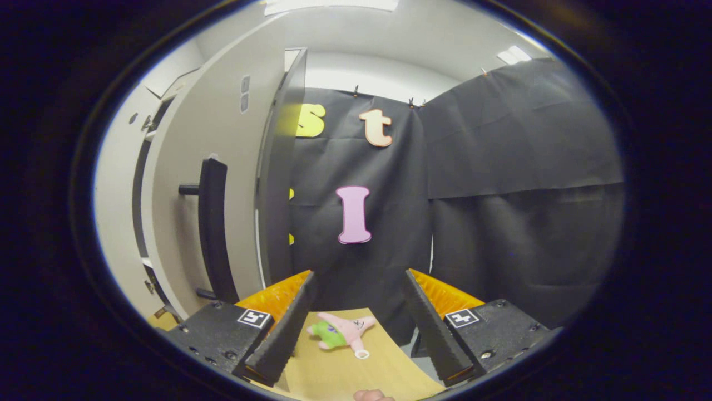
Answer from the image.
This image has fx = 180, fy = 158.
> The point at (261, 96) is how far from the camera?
23.9 centimeters
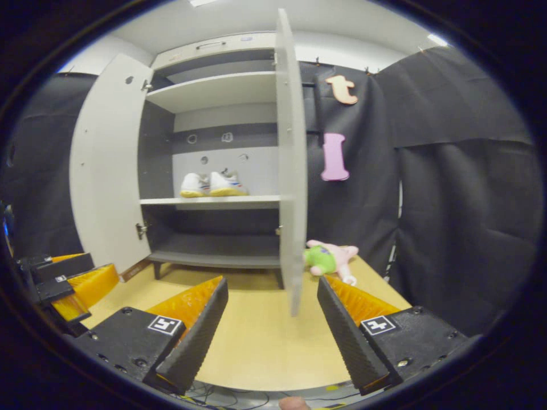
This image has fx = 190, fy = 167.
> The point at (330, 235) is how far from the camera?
104.2 centimeters
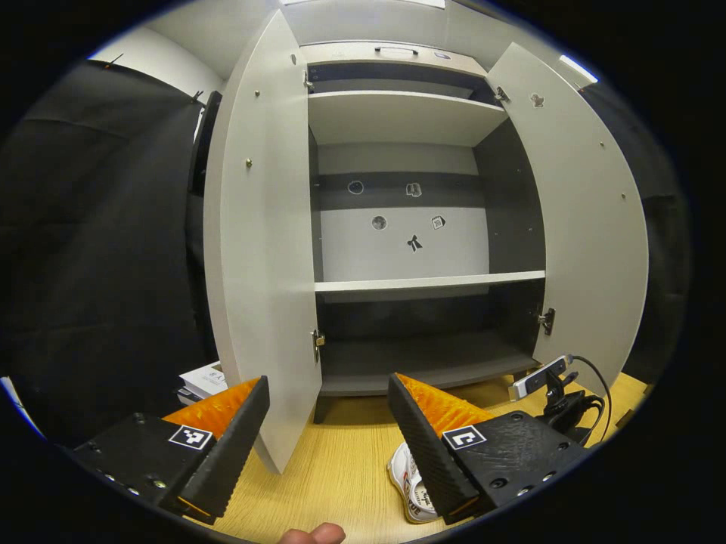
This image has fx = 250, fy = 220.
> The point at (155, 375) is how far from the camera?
58.2 centimeters
